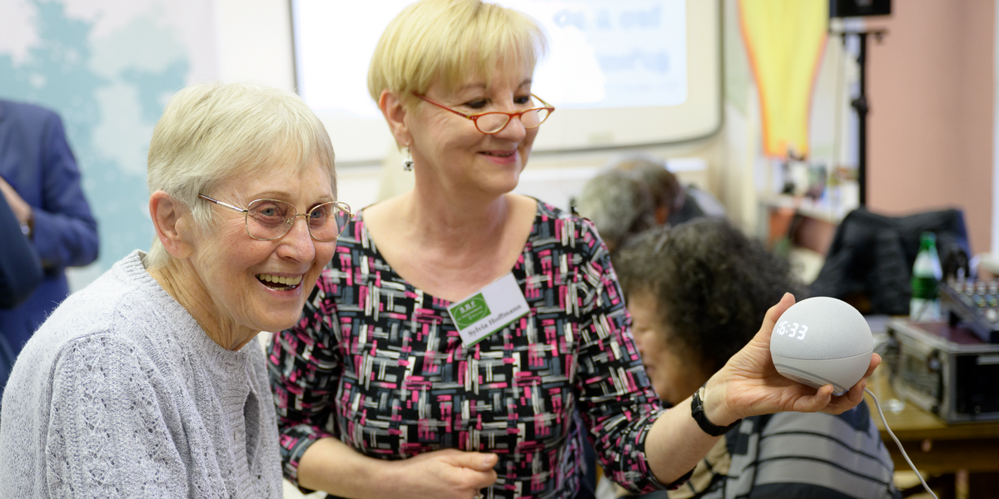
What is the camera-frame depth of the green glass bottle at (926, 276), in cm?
277.5
